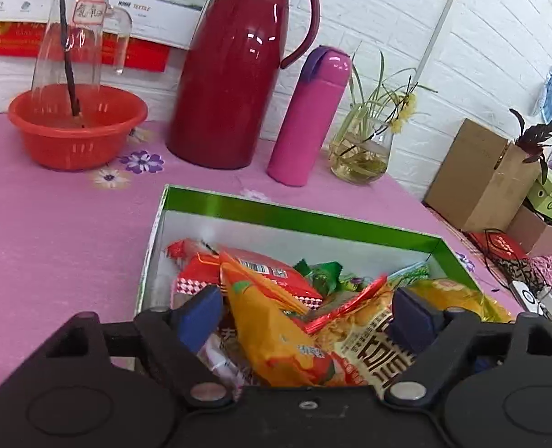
In three-dimensional space, how far apart are the pink flask near [309, 115] and the red-and-yellow packet near [373, 348]? -> Roughly 330mm.
Work out which of the red thermos jug near [238, 70] and the plant near [361, 154] is closer to the camera. -> The red thermos jug.
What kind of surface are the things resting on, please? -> A pink tablecloth with flowers
Is the pink flask near [309, 115] nearer to the point the photo was taken from than the red-and-yellow packet near [373, 348]? Return a boolean. -> False
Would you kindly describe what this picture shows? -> A black two-fingered gripper is held over a box of colourful snack packets on a pink table, with jugs, a bottle and plants in front of a white brick wall.
Looking at this photo, is the green-rimmed box near [300, 215] farther from the camera than the orange snack bag near [275, 337]? Return a boolean. -> True
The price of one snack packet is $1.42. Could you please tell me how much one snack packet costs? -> $1.42
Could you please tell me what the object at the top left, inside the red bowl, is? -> It is a clear glass jug with a handle.
